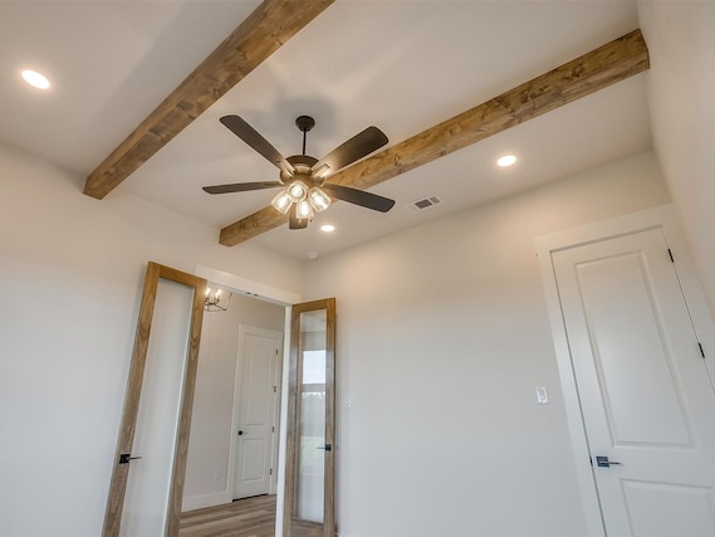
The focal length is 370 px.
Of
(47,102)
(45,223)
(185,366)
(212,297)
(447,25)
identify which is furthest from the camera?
(212,297)

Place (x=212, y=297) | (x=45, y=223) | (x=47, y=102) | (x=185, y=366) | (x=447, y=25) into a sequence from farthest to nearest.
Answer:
(x=212, y=297)
(x=185, y=366)
(x=45, y=223)
(x=47, y=102)
(x=447, y=25)

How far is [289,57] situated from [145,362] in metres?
2.52

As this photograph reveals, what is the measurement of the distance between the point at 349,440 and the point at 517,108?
10.8 feet

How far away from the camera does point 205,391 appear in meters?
5.36

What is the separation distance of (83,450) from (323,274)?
2.85 metres

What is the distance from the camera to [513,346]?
3148 millimetres

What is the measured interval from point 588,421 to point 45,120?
4.25m

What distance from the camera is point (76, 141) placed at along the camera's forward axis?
2.59 meters

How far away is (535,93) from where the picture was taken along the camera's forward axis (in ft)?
7.26

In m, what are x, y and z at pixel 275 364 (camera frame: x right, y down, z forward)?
(-1.45, 1.68, 6.54)

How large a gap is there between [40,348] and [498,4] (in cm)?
347

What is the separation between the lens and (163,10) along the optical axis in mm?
1773

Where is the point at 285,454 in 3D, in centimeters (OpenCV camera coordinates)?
(-79, 203, 405)

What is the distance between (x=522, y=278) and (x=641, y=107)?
1.42 m

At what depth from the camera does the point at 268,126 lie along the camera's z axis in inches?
98.6

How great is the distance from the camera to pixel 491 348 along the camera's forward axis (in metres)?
3.24

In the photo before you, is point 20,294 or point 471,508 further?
point 471,508

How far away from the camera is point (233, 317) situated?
5989 millimetres

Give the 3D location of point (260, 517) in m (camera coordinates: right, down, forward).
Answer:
(-1.21, 3.08, 4.59)

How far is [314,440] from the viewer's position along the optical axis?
13.3 ft

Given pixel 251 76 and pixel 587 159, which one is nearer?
pixel 251 76

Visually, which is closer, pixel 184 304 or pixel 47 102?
pixel 47 102
